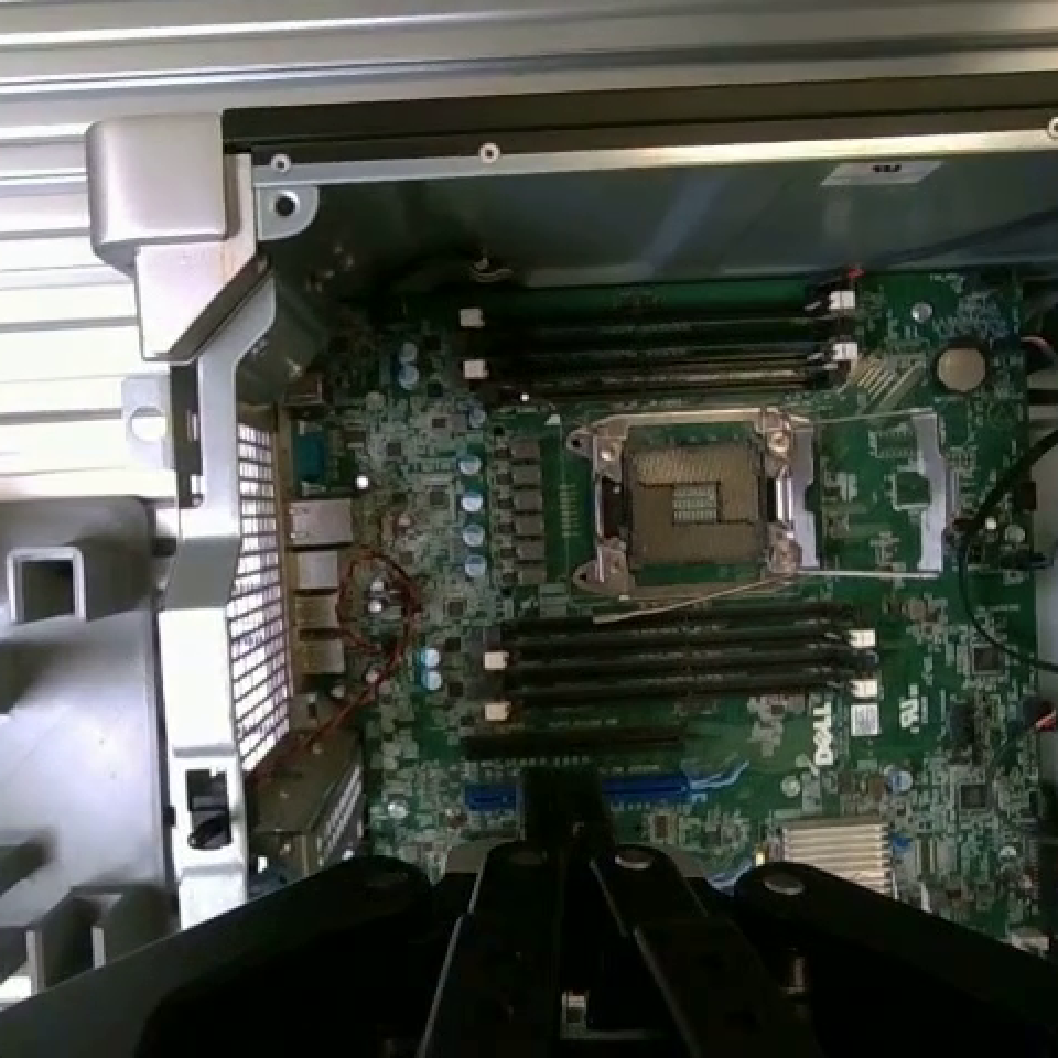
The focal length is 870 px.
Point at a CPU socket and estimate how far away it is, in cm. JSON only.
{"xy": [699, 490], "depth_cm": 35.5}
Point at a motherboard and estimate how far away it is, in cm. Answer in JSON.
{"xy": [644, 556], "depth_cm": 35.4}
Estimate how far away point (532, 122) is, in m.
0.20
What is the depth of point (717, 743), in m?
0.36
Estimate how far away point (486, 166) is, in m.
0.20
